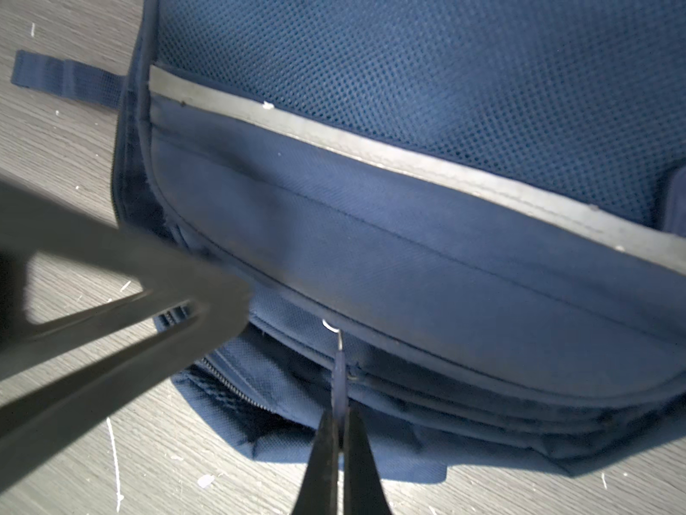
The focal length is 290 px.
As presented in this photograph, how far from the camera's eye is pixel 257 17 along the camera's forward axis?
0.327ft

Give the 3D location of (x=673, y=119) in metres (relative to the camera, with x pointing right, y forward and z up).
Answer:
(0.088, 0.075, 0.034)

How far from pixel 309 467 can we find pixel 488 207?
0.083 meters

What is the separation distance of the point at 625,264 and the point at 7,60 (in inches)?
16.40

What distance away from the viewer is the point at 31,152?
0.232 meters

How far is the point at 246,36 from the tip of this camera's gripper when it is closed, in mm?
128

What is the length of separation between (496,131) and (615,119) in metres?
0.030

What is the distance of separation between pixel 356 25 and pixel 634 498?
0.249m

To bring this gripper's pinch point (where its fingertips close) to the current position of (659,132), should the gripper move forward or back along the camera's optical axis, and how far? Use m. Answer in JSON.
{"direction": "back", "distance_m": 0.018}

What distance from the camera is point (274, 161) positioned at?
10.5 centimetres

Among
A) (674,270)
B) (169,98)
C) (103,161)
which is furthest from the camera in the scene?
(103,161)

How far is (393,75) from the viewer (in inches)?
3.63

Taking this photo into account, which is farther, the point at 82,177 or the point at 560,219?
the point at 82,177

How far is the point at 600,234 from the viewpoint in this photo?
8.1 centimetres

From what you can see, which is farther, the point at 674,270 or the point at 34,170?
the point at 34,170

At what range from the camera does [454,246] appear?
0.094 meters

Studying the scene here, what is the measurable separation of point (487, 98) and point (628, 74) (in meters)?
0.035

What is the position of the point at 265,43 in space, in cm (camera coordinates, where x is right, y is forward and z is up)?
(-2.6, 9.9, 6.8)

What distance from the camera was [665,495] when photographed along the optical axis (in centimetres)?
14.8

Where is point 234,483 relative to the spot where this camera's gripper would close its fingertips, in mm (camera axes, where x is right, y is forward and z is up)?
(-75, 99, -90)

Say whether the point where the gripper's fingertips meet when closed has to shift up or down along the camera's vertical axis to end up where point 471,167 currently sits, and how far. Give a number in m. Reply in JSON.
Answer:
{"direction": "up", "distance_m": 0.077}

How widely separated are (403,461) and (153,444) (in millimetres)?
179

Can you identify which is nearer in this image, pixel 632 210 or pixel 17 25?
pixel 632 210

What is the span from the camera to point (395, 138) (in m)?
0.094

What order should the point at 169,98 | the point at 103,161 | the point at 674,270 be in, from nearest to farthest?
1. the point at 674,270
2. the point at 169,98
3. the point at 103,161

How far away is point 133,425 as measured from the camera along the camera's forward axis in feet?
0.687

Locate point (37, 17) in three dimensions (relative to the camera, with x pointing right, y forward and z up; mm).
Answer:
(-245, 236, 180)
